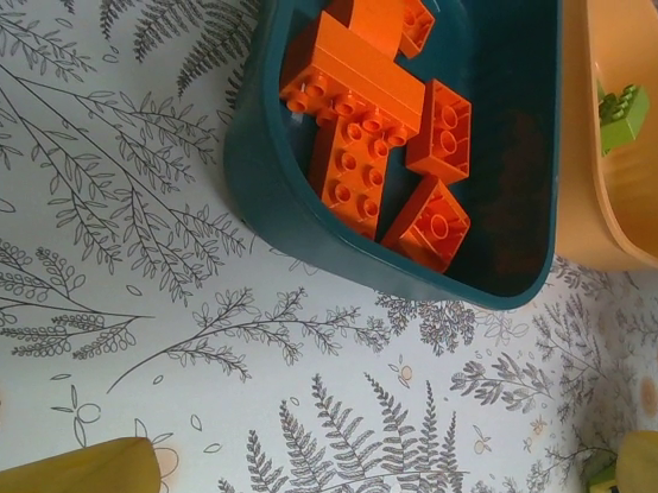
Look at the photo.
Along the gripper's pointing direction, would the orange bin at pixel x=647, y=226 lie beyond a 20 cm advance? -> Yes.
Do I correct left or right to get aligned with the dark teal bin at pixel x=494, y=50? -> right
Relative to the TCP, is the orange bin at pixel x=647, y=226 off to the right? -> Yes.
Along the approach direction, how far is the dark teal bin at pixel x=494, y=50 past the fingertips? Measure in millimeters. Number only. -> 273
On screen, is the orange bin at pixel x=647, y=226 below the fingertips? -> No.
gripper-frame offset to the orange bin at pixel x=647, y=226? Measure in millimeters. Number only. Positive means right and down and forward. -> 231, 56, 313
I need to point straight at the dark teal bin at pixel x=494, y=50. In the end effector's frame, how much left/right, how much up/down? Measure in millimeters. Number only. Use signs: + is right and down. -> 74, -79
